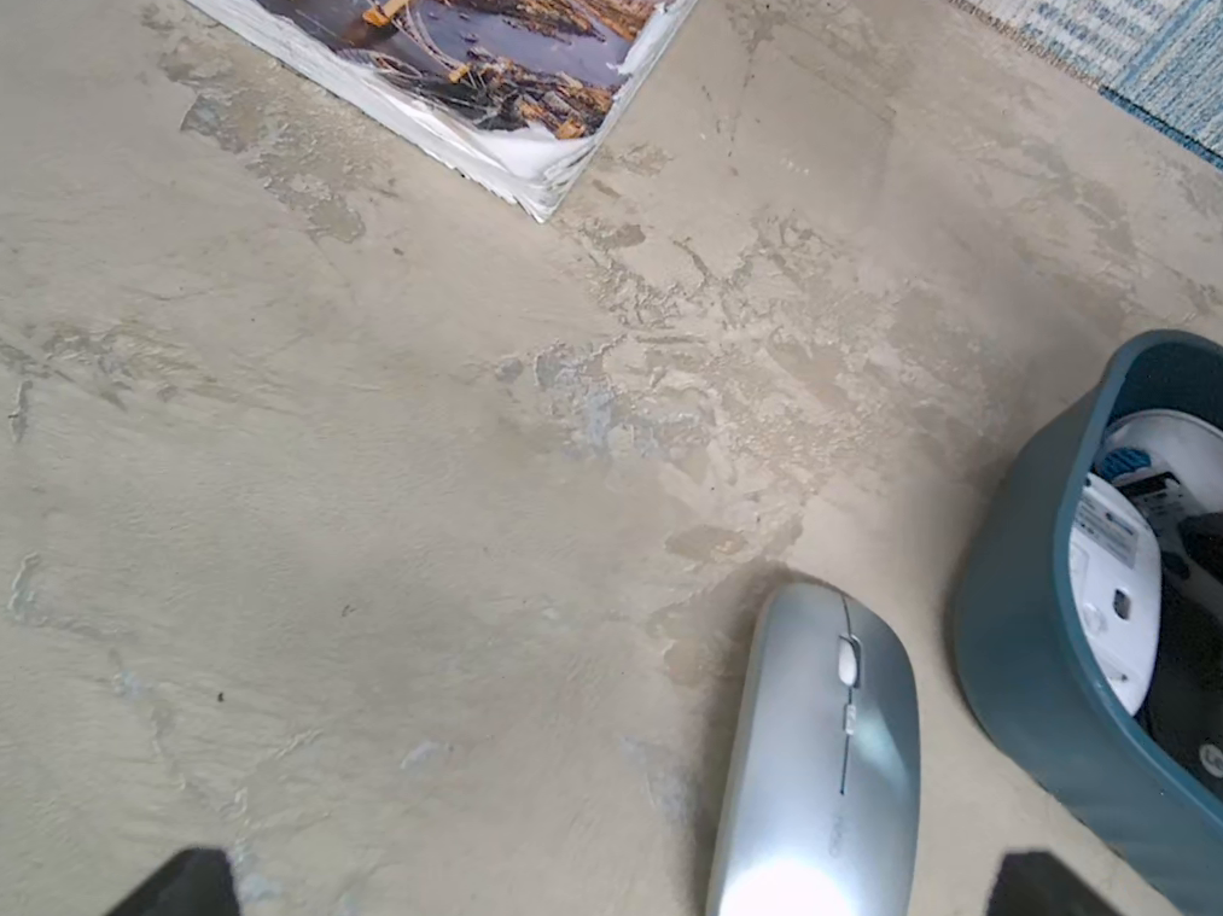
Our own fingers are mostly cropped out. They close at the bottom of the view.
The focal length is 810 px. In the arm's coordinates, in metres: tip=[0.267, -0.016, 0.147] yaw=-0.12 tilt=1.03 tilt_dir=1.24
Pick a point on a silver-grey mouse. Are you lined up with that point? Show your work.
Silver-grey mouse: pixel (817, 834)
Going straight down, the gripper lands at: (451, 909)
Gap right in the image ≈ 0.089 m
Gap up in the image ≈ 0.016 m
Image right, in the arm's axes = (cos(yaw), sin(yaw)) = (cos(-0.12), sin(-0.12)) = (0.993, -0.120)
Image up, in the arm's axes = (-sin(yaw), cos(yaw)) = (0.120, 0.993)
Move = gap right × image right + gap up × image up = 0.089 × (0.993, -0.120) + 0.016 × (0.120, 0.993) = (0.090, 0.005) m
Goal = tip + move = (0.267, -0.016) + (0.090, 0.005) = (0.357, -0.011) m
Length of the move = √(0.090² + 0.005²) = 0.090 m
Lined up (within 0.02 m)? 0.090 ≥ 0.02, so no
